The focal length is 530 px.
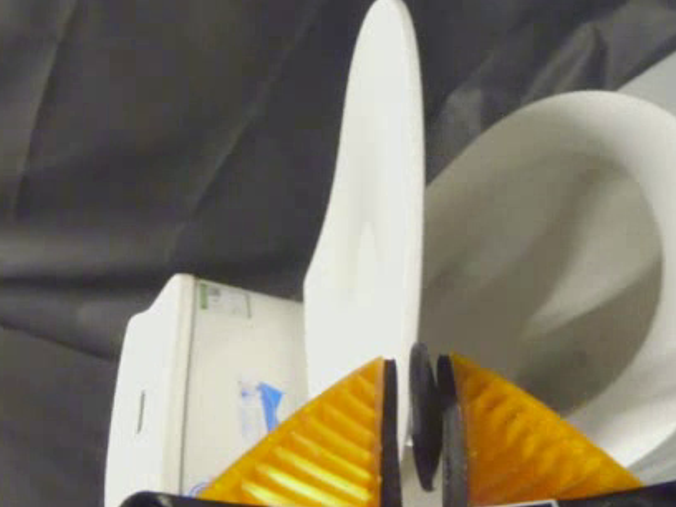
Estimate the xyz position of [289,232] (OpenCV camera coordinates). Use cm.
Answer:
(-11.9, -5.5, 129.4)

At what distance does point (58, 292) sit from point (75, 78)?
731 mm

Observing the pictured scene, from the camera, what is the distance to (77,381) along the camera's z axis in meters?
1.335

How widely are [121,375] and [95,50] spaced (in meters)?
0.624

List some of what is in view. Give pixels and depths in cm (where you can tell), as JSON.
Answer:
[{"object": "open bowl", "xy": [550, 292]}, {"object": "seat ring", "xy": [666, 209]}, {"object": "white tank", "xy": [186, 375], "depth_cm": 54.0}, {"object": "white toilet lid", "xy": [371, 209]}]

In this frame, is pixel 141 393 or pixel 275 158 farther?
pixel 275 158

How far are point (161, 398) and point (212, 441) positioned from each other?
0.069 metres

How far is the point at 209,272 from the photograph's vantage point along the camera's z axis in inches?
53.78

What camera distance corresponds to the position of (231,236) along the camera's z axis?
1.271 m

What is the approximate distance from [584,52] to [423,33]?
0.349 m

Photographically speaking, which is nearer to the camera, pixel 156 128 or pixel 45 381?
pixel 156 128

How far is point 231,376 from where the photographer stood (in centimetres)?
56.8

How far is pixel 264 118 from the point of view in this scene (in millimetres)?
1013

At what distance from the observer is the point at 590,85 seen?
0.979m

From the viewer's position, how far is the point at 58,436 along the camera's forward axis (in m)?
1.246

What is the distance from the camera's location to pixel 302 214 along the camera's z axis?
1249mm

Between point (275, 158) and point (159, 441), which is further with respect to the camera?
point (275, 158)

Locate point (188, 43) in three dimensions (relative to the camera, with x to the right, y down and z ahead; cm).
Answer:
(-27.8, -40.7, 84.9)
